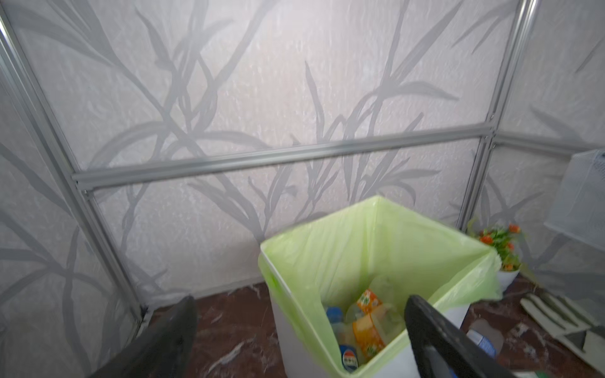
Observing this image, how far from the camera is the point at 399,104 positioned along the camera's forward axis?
63.1 centimetres

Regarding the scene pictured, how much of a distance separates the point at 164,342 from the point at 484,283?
0.355 metres

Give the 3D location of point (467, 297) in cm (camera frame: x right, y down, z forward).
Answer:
(20.6, 12.6, 26.2)

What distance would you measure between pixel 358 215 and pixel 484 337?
365 millimetres

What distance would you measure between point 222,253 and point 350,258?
1.316 ft

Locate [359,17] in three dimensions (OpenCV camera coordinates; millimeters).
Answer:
(142, -389, 516)

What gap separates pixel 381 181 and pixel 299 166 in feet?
0.977

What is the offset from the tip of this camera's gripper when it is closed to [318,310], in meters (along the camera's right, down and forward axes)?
(0.020, 0.077, 0.143)

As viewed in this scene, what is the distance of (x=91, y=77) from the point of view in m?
0.431

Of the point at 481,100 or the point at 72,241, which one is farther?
the point at 481,100

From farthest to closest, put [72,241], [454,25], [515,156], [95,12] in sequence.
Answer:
[515,156] > [454,25] > [72,241] > [95,12]

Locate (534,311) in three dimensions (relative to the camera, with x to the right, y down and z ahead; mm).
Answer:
(590, 290, 535)

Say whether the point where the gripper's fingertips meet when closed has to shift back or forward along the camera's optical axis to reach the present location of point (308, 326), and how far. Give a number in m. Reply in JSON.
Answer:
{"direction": "forward", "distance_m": 0.130}

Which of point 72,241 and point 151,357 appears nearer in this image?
point 151,357

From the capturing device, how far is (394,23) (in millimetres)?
543

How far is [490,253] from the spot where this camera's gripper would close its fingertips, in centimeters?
33.6

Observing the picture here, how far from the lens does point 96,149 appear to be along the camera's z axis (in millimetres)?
477

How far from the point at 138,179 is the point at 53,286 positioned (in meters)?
0.242

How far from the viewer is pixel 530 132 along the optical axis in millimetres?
639

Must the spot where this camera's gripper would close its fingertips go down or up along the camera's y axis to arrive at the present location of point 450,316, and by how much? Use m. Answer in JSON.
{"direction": "down", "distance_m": 0.101}

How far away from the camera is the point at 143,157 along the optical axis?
50.7 centimetres

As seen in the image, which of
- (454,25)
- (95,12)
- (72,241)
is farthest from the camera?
(454,25)

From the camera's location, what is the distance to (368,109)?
612mm

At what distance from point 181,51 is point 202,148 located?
19.9 cm

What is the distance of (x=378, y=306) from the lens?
1.358 feet

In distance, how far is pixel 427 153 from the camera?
0.721 meters

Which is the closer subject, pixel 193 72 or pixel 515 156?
pixel 193 72
